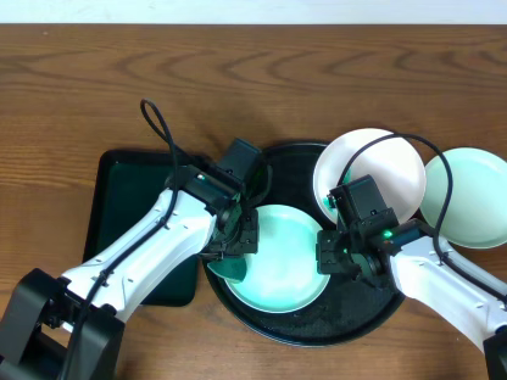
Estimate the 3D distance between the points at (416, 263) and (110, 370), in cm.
33.2
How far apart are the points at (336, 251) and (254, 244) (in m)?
0.129
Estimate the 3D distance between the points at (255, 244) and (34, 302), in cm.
37.6
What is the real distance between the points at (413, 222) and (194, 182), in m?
0.267
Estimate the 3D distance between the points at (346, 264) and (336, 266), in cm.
2.4
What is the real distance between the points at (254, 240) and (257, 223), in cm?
2.5
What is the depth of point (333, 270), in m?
0.815
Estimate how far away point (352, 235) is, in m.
0.769
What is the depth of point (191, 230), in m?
0.553
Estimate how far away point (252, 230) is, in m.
0.770
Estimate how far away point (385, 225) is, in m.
0.703
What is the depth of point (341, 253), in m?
0.791
